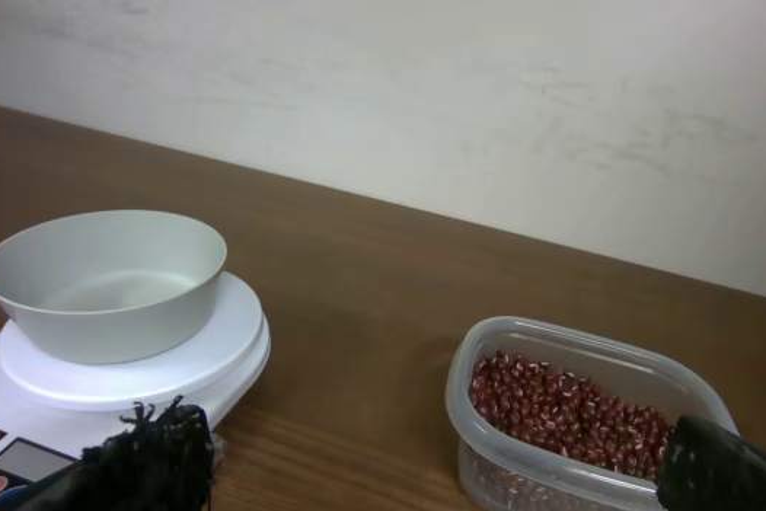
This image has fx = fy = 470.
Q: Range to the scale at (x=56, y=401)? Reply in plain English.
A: About 0.246 m.
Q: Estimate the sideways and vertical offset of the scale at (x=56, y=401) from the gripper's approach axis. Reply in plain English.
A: The gripper should go 0.205 m to the left and 0.098 m down.
